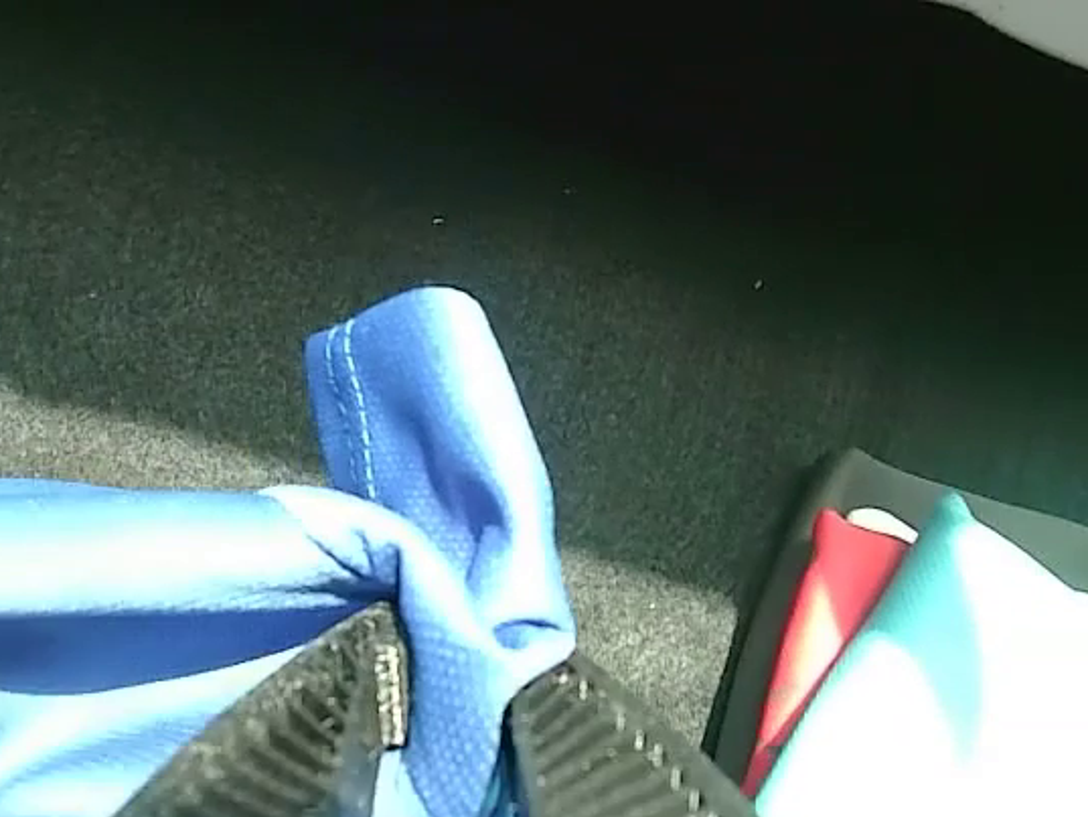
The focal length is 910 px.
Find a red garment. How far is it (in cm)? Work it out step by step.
Location: (841, 582)
Edges: (753, 749), (863, 530)
Apparent span = √((863 − 753)² + (749 − 530)²) = 245 px
Real span ≈ 5.7 cm
Depth = focal length × real span ÷ apparent span = 910 × 5.7 ÷ 245 = 21.2 cm
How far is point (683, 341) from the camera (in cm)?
25.1
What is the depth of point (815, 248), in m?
0.259
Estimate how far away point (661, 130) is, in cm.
25.6
